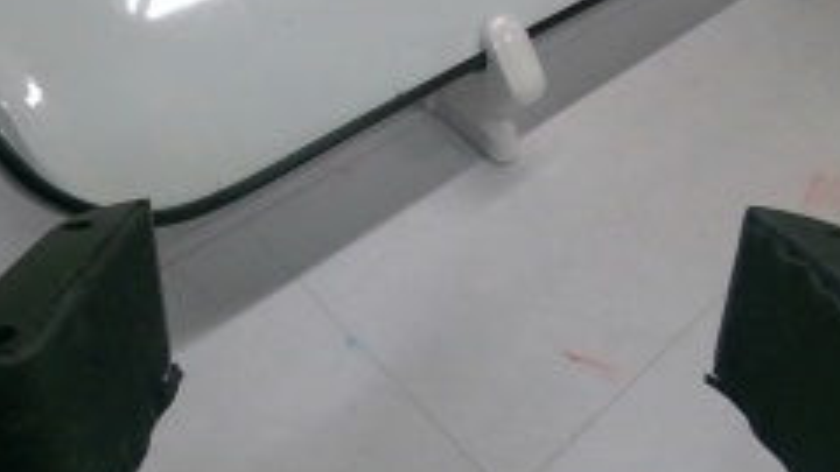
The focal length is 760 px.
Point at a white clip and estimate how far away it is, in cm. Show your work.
Position in the image: (477, 103)
Edge pixels: (467, 137), (532, 46)
Size in pixels = √((532 - 467)² + (137 - 46)²) = 112 px
Physical size ≈ 3.1 cm
Depth = focal length × physical size / size in pixels = 760 × 3.1 / 112 = 21.0 cm
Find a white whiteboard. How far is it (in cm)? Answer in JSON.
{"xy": [173, 36], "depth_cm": 14.7}
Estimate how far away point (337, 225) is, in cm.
19.4
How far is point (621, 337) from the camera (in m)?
0.190
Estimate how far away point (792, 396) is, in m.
0.092
